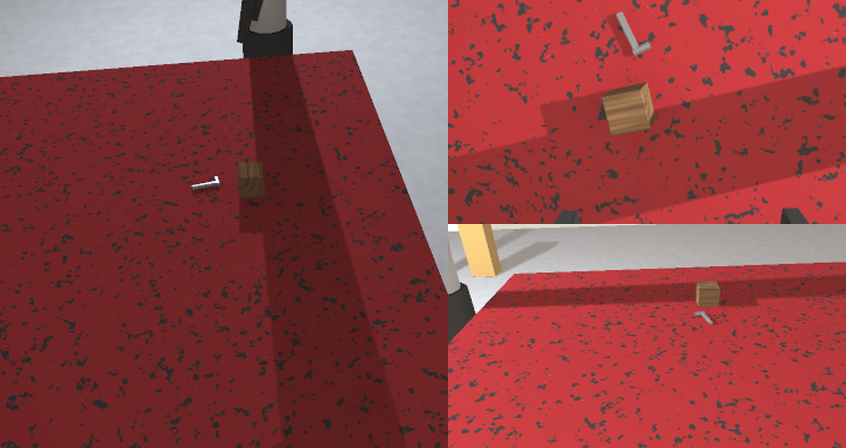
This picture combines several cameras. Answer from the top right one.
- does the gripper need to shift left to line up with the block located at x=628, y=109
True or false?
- True.
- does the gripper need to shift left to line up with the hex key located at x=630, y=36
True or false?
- True.
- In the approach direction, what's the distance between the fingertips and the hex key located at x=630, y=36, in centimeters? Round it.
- 19 centimeters or so.
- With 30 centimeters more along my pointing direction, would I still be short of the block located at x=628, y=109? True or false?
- False.
